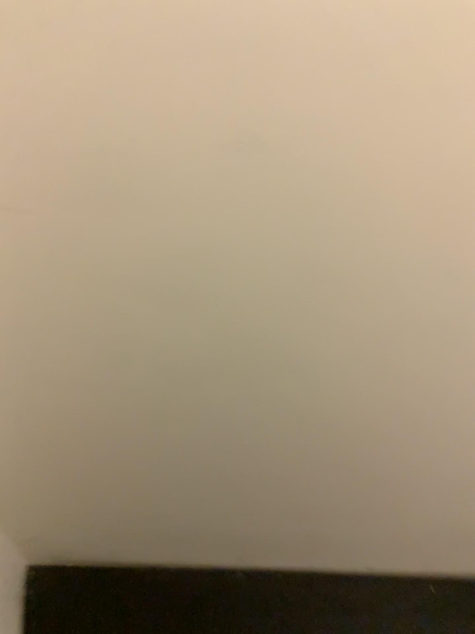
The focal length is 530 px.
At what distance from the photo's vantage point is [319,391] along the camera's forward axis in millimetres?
877

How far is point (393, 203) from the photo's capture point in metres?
0.66

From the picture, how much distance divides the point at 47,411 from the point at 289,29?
75cm

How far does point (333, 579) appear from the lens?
3.98 feet

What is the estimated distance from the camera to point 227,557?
1.24 m

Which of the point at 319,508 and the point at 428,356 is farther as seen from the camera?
the point at 319,508

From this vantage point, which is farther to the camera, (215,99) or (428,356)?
(428,356)

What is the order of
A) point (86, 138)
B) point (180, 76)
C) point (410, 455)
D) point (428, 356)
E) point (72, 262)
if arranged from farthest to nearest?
point (410, 455)
point (428, 356)
point (72, 262)
point (86, 138)
point (180, 76)

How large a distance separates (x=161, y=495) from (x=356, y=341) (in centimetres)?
57

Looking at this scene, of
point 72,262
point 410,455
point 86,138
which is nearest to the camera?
point 86,138

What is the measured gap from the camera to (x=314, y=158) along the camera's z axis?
2.08 feet

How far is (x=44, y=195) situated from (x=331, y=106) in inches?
14.9

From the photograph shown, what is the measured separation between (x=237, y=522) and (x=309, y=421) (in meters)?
0.37

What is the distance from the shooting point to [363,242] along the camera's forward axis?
697 millimetres

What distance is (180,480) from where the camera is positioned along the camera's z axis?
1.07 meters

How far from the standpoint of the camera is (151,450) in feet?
3.33

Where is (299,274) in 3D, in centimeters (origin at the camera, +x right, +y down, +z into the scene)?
(9, -5, 74)

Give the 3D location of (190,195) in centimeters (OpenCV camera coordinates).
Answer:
(-6, -15, 68)

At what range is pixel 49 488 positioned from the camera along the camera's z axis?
1.12 metres

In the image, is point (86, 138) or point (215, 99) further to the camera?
point (86, 138)

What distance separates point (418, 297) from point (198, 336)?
0.33 meters

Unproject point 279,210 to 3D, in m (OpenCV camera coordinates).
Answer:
(0.06, -0.13, 0.68)

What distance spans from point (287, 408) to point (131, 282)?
35 cm
